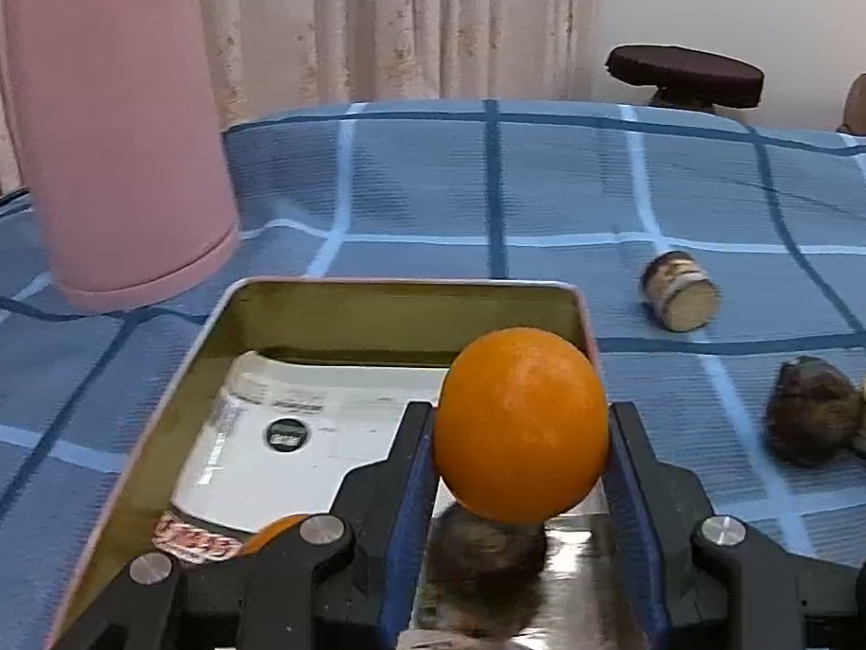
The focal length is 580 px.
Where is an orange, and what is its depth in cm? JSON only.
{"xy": [522, 413], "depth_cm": 10.2}
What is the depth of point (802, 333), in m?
0.295
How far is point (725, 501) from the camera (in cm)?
19.7
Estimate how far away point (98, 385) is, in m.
0.224
